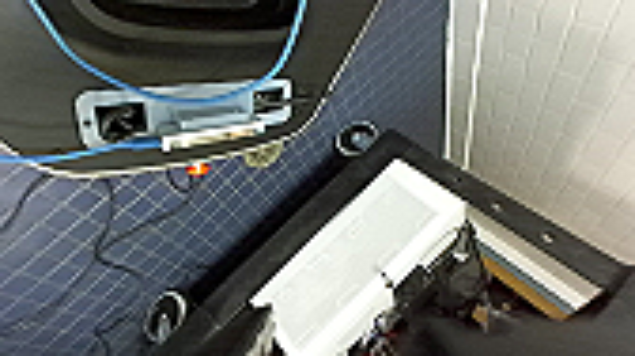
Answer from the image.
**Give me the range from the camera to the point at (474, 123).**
142.8 cm

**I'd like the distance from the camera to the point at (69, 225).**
67.5 cm

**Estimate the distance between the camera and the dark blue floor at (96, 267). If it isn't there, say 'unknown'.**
76.5 cm

